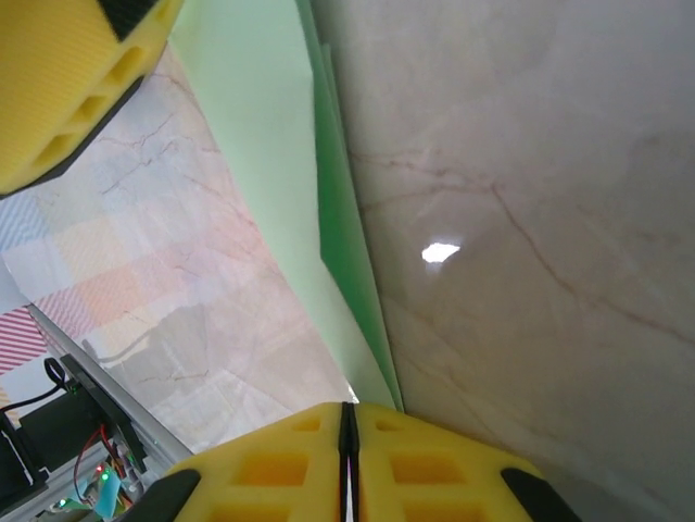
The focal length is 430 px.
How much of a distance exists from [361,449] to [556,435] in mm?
30

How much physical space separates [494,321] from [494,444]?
2.5cm

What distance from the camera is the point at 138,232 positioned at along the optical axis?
0.505 feet

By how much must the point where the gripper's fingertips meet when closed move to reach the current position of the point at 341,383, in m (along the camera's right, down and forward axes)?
(-0.002, -0.007, 0.007)

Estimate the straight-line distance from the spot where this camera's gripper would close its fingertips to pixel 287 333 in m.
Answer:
0.028

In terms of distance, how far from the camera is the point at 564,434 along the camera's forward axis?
0.062 m

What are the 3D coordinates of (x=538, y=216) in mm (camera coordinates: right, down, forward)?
(24, -6, 52)

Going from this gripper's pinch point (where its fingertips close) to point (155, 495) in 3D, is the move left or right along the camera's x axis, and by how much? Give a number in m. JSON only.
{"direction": "left", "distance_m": 0.027}

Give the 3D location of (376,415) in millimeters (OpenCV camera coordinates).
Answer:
(6, 29, 81)

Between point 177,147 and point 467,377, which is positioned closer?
point 467,377

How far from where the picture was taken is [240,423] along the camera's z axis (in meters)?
0.165

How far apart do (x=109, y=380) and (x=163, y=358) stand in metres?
0.198

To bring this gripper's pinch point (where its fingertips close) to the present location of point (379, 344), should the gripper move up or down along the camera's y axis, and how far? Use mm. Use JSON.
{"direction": "up", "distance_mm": 19}

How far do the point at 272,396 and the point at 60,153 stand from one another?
0.086 m

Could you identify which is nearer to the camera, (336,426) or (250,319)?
(336,426)

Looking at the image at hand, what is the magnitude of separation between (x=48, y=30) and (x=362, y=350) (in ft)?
0.256

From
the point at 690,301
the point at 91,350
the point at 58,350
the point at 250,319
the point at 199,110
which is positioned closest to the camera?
the point at 690,301

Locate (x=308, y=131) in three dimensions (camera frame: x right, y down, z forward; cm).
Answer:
(-0.6, -2.2, 7.1)

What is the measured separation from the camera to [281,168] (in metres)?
0.080

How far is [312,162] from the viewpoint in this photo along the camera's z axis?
7.4cm

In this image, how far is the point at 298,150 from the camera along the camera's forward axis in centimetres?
7.5

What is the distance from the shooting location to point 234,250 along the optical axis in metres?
0.109

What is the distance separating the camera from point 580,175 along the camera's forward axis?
0.153 ft

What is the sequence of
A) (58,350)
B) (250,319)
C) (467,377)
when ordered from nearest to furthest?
(467,377) < (250,319) < (58,350)

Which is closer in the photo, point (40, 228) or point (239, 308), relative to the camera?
point (239, 308)

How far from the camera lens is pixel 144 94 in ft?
0.352

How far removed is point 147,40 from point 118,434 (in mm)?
426
